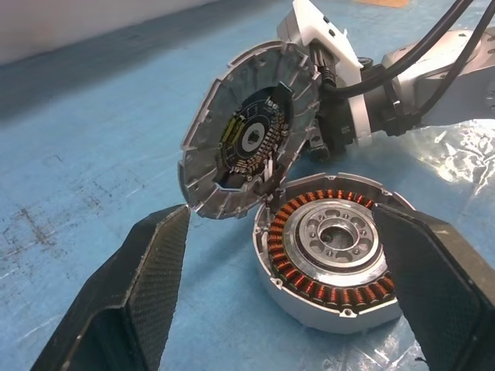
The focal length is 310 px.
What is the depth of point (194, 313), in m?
0.179
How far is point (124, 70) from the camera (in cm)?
43.6
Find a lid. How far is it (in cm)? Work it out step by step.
Position in the image: (244, 138)
Edges: (204, 216), (294, 44)
Size in the image = sqrt((294 - 204)**2 + (216 - 44)**2) = 194 px
True size ~ 8.8 cm
Distance from the camera = focal length * true size / size in the image = 310 * 8.8 / 194 = 14.1 cm
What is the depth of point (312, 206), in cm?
19.2
